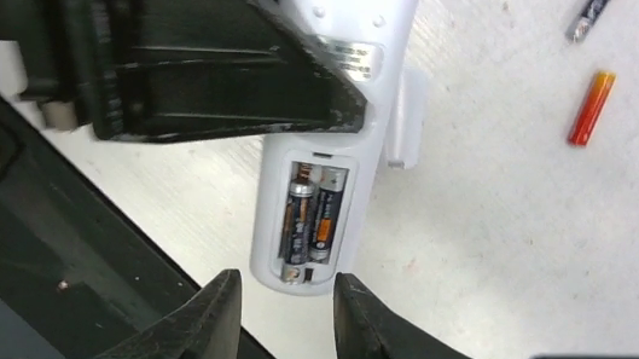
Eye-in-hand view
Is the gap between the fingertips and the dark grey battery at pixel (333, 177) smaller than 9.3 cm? yep
